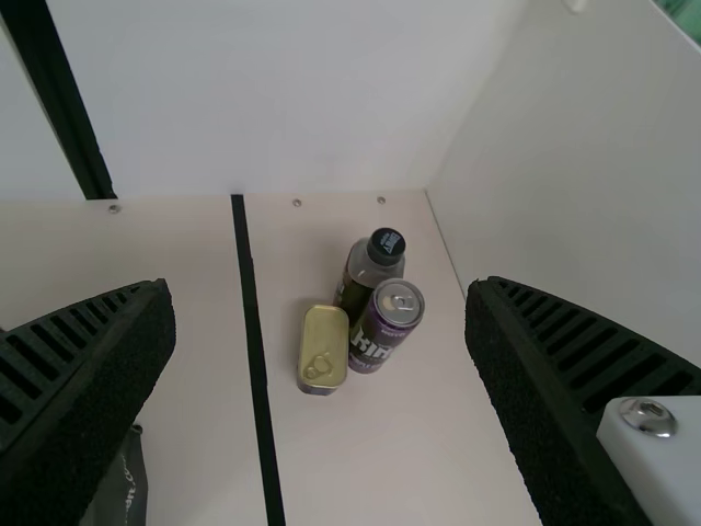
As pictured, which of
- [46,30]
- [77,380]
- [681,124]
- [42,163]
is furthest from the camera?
[42,163]

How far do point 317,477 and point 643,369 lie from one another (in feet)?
1.53

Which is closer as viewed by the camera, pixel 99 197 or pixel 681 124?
pixel 681 124

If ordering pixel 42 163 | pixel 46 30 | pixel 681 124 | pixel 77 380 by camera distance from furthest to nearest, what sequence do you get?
pixel 42 163 > pixel 46 30 > pixel 681 124 > pixel 77 380

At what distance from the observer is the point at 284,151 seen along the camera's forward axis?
23.58 inches

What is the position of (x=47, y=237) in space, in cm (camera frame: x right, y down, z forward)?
(-39.4, -3.2, 55.2)

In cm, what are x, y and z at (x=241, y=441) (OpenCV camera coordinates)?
(-12.3, 20.0, 47.8)

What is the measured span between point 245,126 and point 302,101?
3.15 inches

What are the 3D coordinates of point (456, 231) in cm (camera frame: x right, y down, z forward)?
(16.2, -4.7, 66.4)

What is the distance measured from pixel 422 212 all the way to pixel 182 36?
0.43 metres

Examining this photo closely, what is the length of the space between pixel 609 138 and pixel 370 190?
14.98 inches

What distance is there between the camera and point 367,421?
52.1 centimetres

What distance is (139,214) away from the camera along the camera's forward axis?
1.968ft

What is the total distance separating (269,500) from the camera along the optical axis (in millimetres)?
454

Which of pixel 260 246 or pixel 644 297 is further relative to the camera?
pixel 260 246

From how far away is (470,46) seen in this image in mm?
512

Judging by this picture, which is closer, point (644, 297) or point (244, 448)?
point (644, 297)

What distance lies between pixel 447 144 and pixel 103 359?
639 mm

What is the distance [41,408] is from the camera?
68mm

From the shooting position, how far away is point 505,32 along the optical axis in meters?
0.50

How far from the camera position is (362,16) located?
0.45 m

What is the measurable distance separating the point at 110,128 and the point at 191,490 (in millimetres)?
416

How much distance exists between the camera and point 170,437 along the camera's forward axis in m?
0.46
